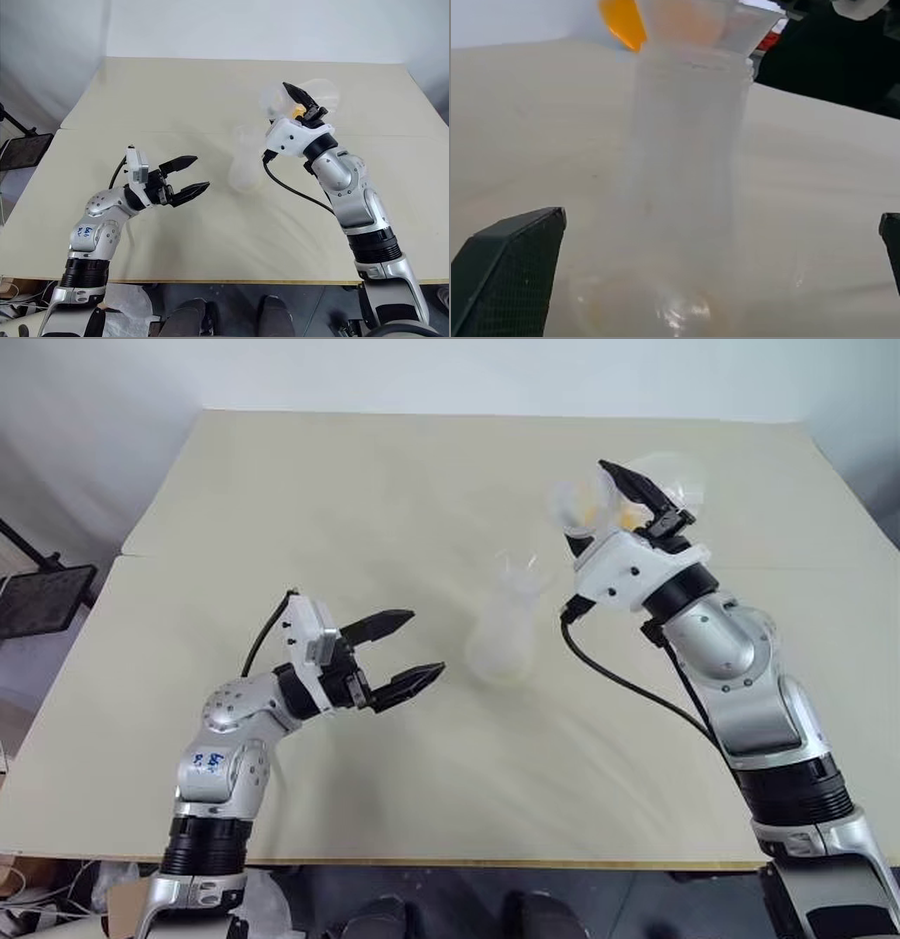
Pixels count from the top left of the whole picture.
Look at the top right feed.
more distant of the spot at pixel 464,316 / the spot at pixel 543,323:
the spot at pixel 543,323
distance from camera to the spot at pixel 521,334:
3 inches
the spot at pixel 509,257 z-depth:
3 inches
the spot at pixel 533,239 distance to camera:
3 inches
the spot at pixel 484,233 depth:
3 inches
